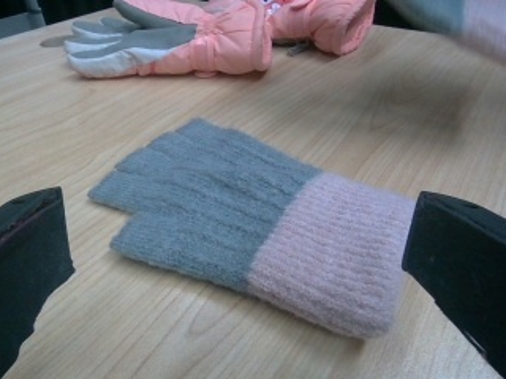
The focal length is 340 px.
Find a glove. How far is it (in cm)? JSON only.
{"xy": [263, 225], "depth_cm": 15.4}
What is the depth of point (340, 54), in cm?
34.2
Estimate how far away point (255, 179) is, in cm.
18.1
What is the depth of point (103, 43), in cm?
33.8
